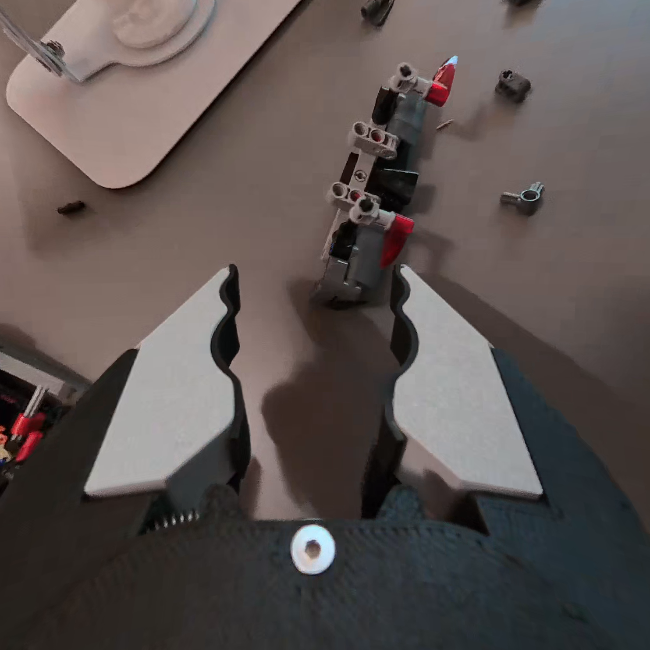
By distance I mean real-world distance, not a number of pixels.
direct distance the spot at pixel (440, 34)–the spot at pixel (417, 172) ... 86 millimeters
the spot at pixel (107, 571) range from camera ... 48 millimeters
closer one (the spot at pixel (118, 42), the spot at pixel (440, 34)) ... The spot at pixel (440, 34)
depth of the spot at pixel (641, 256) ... 150 millimeters
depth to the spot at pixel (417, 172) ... 175 millimeters
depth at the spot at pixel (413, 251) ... 169 millimeters
